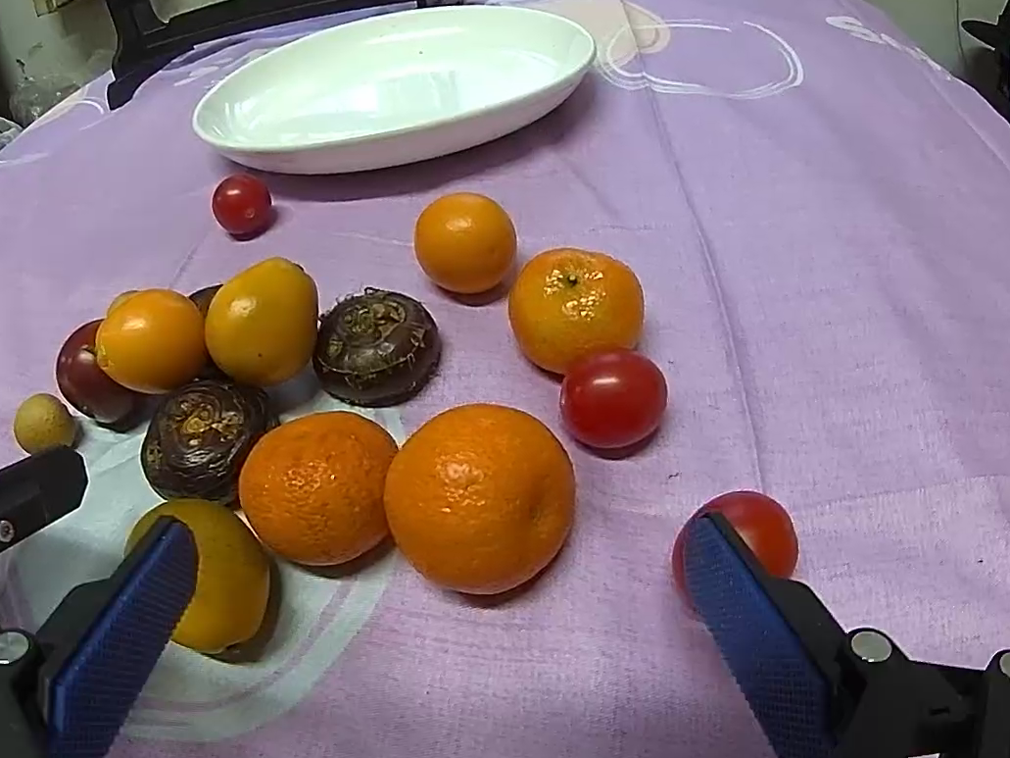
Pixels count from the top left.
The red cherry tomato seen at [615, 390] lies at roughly 16 centimeters from the camera.
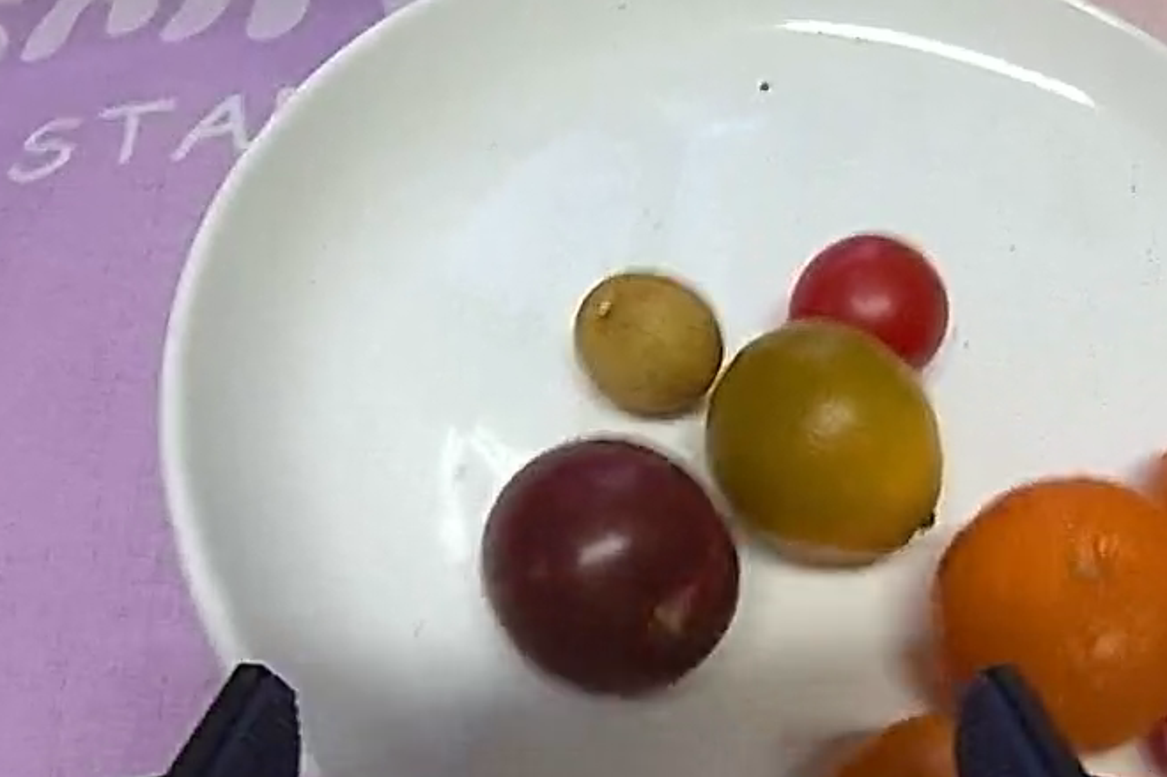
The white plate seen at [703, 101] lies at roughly 25 centimeters from the camera.
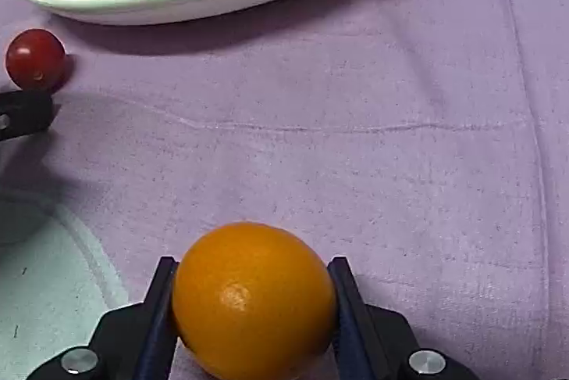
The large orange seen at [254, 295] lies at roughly 10 centimeters from the camera.
